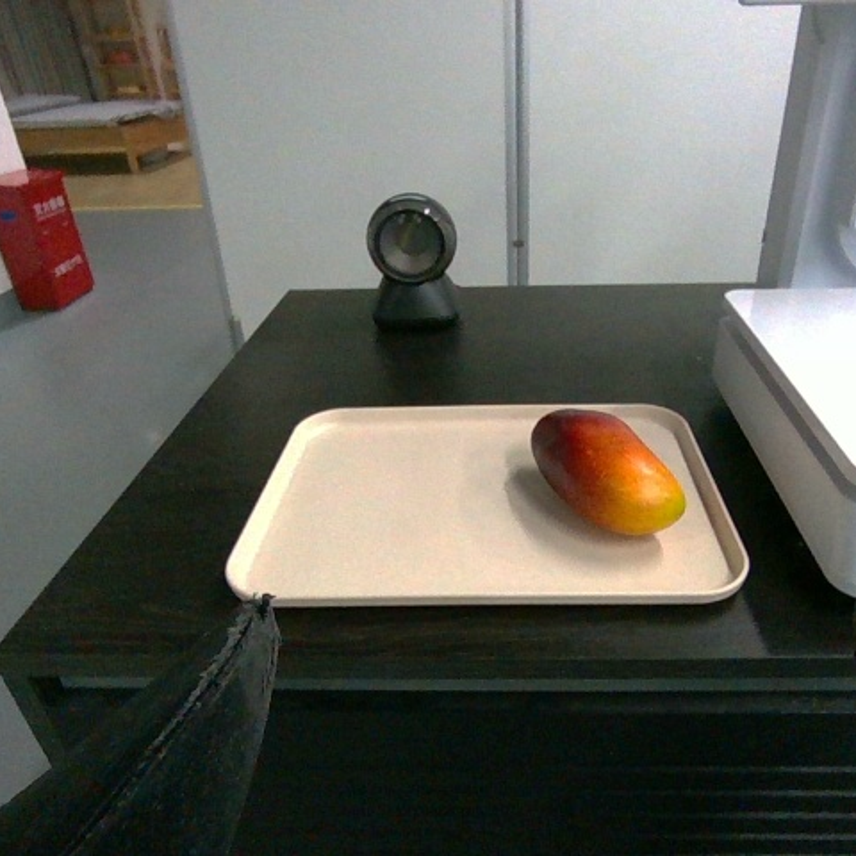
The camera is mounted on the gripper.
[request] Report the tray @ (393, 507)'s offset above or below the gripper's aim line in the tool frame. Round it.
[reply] Down 21 centimeters
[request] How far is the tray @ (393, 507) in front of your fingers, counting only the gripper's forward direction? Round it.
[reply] ~32 centimeters
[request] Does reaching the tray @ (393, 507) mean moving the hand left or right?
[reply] Left
